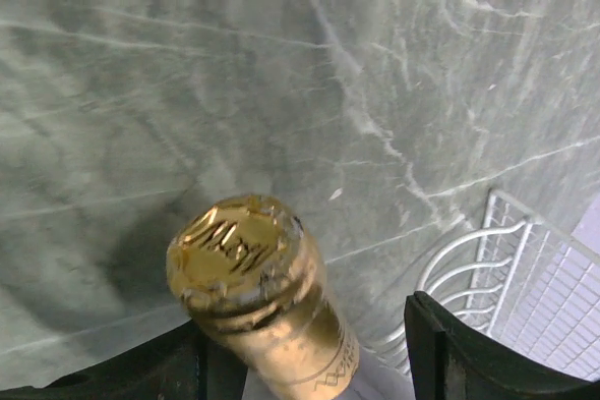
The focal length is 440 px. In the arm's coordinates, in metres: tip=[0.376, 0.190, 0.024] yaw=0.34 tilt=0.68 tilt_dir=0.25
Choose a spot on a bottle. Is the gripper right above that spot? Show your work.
Bottle: at (246, 269)
Going straight down, the gripper lands at: (297, 261)
Offset right in the picture ≈ -0.029 m
Offset up in the picture ≈ 0.064 m
Picture right, in the arm's axes = (cos(yaw), sin(yaw)) = (cos(0.34), sin(0.34)) = (0.943, 0.333)
Picture up, in the arm's axes = (-sin(yaw), cos(yaw)) = (-0.333, 0.943)
Move = offset right × picture right + offset up × picture up = -0.029 × (0.943, 0.333) + 0.064 × (-0.333, 0.943) = (-0.049, 0.051) m
Goal = tip + move = (0.376, 0.190) + (-0.049, 0.051) = (0.327, 0.241) m
Distance to move = √((-0.049)² + 0.051²) = 0.071 m
Lined up (within 0.02 m)? 0.071 ≥ 0.02, so no
